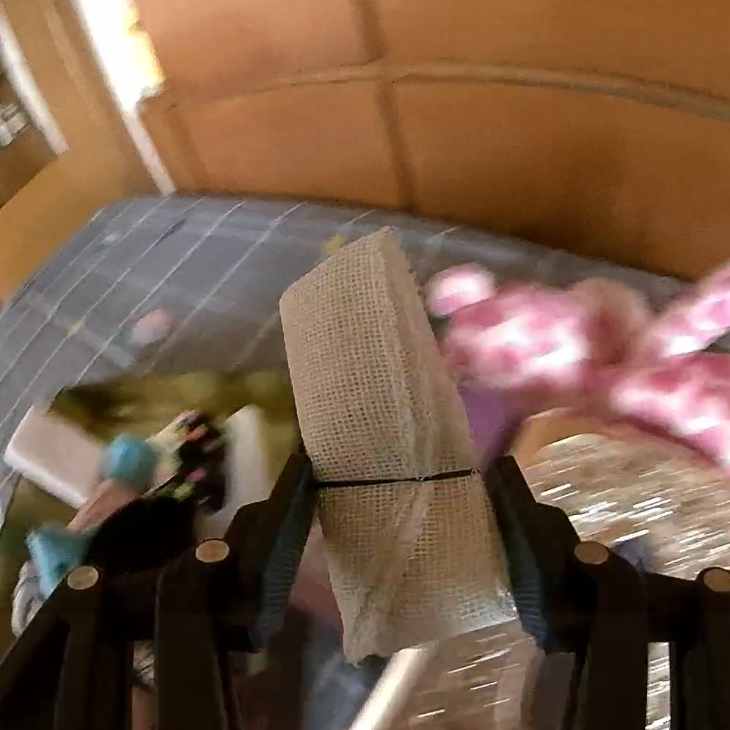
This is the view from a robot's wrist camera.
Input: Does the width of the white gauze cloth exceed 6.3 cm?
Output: No
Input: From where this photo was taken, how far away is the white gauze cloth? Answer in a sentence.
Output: The white gauze cloth sits about 9.6 cm away.
